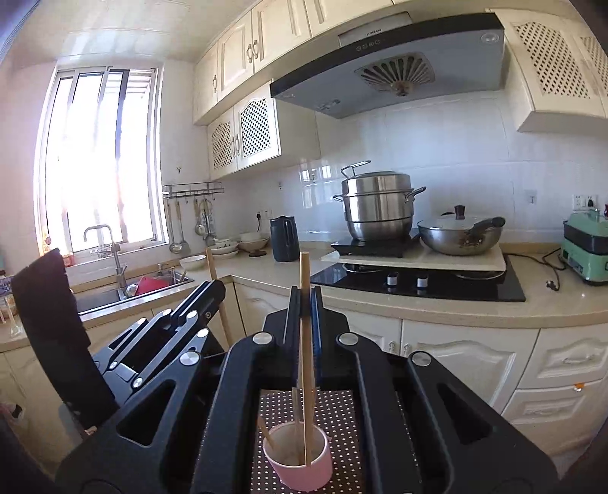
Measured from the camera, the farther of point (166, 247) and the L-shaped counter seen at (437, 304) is point (166, 247).
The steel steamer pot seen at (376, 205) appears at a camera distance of 0.783 metres.
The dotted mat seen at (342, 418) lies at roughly 0.332 metres from the camera.
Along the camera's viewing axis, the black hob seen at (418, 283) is 0.632 metres out.
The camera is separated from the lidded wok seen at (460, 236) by 0.571 metres.
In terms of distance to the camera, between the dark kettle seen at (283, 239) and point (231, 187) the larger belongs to point (231, 187).
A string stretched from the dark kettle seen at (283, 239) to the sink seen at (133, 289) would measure 0.821 metres.
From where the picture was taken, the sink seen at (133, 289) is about 0.885 metres away.
